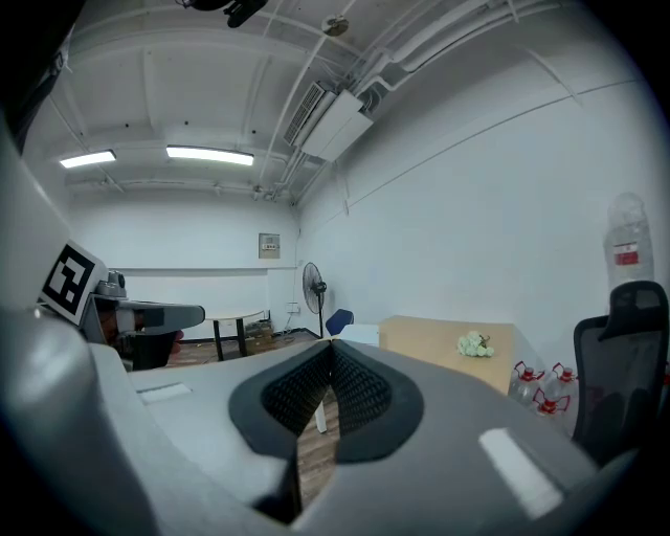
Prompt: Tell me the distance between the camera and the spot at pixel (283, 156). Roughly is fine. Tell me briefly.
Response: Approximately 2.2 m.

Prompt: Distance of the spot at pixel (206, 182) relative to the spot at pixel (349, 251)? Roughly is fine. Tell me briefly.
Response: I get 2.9 m.

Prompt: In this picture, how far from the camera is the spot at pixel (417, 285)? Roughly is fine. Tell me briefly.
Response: The spot at pixel (417, 285) sits about 1.3 m away.

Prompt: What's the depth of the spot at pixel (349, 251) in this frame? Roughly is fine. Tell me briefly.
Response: Somewhere near 2.1 m.

